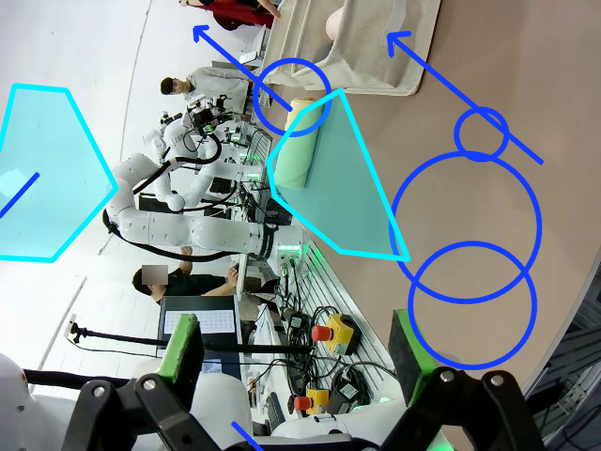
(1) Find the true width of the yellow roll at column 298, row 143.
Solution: 7.7 cm.
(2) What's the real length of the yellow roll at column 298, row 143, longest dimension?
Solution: 21.6 cm.
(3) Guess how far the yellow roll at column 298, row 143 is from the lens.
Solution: 76.6 cm.
